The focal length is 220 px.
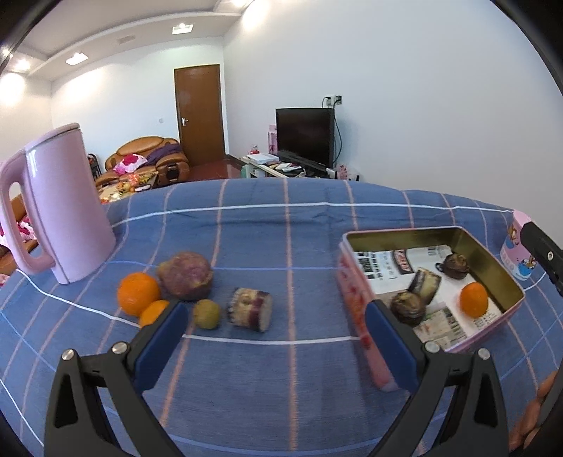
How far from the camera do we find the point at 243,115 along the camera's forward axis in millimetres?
2938

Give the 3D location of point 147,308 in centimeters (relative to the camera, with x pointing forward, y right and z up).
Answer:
(15.4, -10.9, -5.8)

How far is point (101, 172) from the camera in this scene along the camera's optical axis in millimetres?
2927

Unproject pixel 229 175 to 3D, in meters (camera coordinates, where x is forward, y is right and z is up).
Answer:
(3.239, -0.720, 1.026)

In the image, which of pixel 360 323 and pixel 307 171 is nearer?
pixel 360 323

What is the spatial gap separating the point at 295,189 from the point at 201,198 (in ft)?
0.44

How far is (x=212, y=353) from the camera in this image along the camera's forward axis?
0.15m

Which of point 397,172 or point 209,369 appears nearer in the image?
point 209,369

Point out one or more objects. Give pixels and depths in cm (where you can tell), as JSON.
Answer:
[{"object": "big purple-brown fruit", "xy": [185, 280], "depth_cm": 18.0}, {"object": "large orange", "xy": [138, 294], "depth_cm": 16.6}, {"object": "blue checked cloth", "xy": [282, 387], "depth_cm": 12.9}, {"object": "pink kettle", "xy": [62, 207]}, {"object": "small yellow-green fruit", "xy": [207, 314], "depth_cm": 16.6}, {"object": "smaller orange", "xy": [153, 313]}]

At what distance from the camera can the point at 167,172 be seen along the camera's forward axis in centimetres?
274.8

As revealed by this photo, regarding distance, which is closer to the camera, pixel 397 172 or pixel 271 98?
pixel 397 172

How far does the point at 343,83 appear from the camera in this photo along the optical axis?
1.21m

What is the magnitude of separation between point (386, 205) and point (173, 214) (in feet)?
1.00

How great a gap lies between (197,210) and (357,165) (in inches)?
54.72

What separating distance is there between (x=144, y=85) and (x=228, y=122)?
1899mm

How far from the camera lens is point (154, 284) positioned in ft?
0.60

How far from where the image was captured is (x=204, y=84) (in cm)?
319.7

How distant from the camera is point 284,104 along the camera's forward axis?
1934mm
